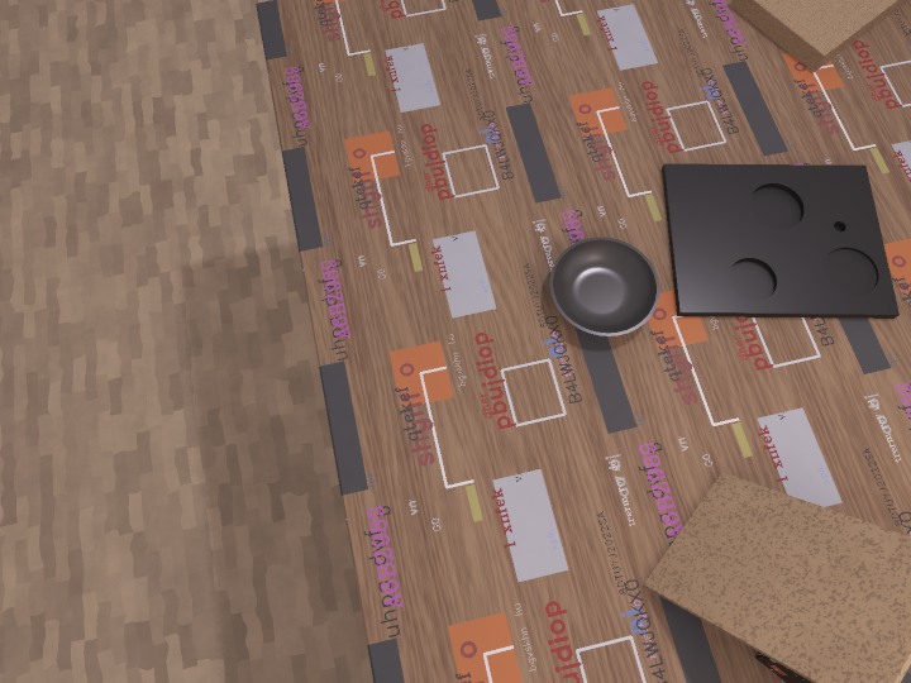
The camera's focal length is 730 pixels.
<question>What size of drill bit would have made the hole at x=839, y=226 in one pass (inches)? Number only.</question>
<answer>0.5</answer>
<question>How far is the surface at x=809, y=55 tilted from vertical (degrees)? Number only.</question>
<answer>0</answer>
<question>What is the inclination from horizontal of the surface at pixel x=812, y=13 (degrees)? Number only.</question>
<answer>0</answer>
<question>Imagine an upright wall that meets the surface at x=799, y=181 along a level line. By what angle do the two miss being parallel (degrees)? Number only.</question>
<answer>90</answer>
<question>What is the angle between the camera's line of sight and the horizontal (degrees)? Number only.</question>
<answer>69</answer>
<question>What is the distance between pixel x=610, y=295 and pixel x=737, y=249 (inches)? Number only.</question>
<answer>5.2</answer>
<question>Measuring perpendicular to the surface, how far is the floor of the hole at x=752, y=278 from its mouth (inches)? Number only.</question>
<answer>0.3</answer>
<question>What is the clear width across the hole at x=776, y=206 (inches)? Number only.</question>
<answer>2.1</answer>
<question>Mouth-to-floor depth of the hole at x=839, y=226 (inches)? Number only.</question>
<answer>0.3</answer>
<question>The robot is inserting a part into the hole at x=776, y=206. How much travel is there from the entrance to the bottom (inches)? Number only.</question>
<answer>0.3</answer>
